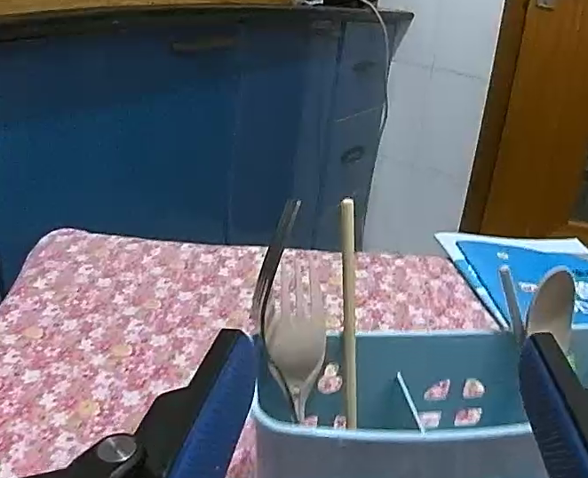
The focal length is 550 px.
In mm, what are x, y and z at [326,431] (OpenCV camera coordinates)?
(9, 62, 168)

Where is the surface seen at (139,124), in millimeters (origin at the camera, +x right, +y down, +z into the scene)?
(-205, -144, 683)

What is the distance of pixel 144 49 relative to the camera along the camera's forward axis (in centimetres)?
64.0

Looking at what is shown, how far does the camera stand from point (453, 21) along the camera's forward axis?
1.365m

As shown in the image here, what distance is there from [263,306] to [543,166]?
1.277 meters

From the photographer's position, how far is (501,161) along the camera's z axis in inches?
51.85

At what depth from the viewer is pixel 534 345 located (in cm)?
10.3

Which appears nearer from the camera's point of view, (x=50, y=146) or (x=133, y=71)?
(x=50, y=146)

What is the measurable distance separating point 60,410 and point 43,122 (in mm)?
360

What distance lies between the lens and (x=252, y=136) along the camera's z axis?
946 mm

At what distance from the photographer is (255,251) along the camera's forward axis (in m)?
0.496

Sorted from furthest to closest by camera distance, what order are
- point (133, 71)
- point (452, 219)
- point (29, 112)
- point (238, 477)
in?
point (452, 219), point (133, 71), point (29, 112), point (238, 477)

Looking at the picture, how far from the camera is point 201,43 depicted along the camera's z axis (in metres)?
0.725

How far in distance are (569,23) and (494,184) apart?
0.463 meters

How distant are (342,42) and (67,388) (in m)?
1.007

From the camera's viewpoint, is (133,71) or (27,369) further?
(133,71)

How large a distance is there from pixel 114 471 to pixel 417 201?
158.4cm

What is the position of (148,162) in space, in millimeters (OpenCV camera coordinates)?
(-200, -101, 724)

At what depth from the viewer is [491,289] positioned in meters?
0.456

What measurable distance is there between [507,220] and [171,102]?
99.3cm

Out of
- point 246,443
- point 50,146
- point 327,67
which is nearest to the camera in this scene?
point 246,443

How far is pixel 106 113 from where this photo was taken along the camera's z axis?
2.043 ft

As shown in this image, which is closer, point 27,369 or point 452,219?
point 27,369
